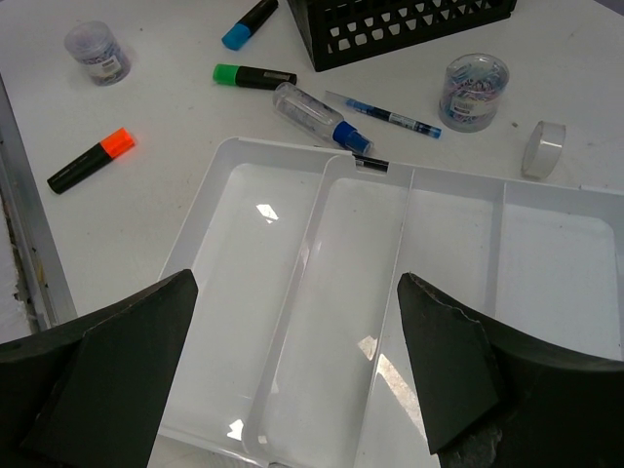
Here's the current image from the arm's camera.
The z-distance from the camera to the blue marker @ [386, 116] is 42.2 cm.
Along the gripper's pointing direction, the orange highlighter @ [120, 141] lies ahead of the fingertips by 28.7 cm.
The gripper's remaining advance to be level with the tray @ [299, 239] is 15.3 cm.
